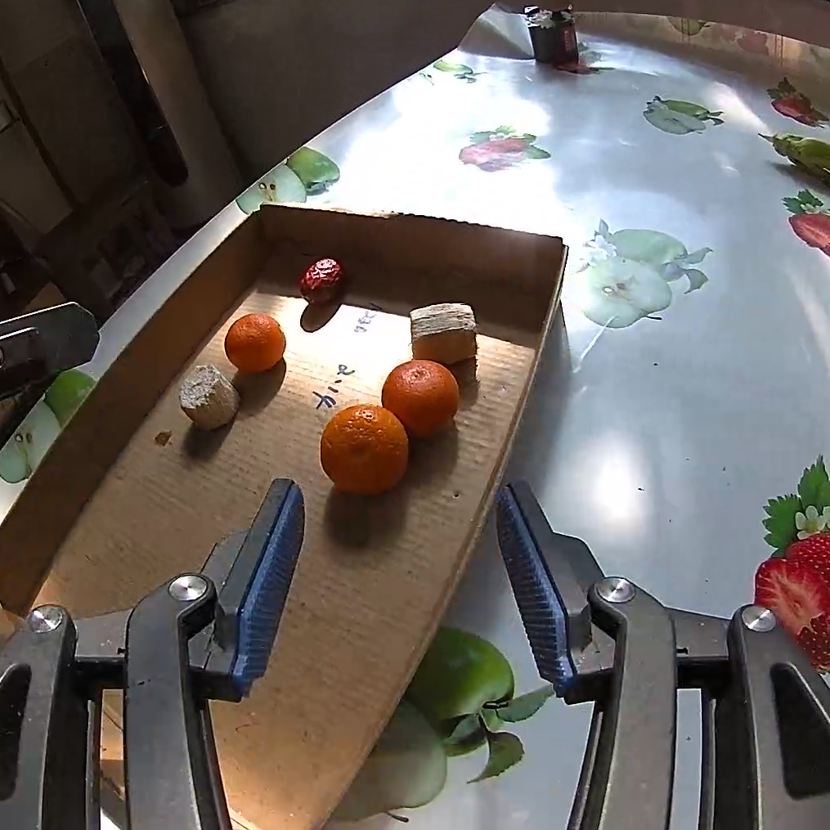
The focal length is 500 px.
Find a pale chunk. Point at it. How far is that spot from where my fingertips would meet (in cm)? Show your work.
Where the fingertips would meet: at (401, 499), depth ~ 12.9 cm
Pale chunk: at (444, 333), depth ~ 22.4 cm
Forward = object depth - fingertip depth = 22.4 - 12.9 = 9.5 cm
Right of the fingertips ~ 2.0 cm
Down from the fingertips ~ -4.9 cm
Distance = sqrt(forward**2 + right**2 + down**2) = sqrt(9.5**2 + 2.0**2 + (-4.9)**2) = 10.9 cm
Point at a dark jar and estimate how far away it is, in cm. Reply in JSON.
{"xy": [553, 26], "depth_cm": 46.2}
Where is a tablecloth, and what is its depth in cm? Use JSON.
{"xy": [651, 370], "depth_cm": 21.8}
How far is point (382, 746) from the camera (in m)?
0.140
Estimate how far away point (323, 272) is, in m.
0.279
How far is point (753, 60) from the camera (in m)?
0.396
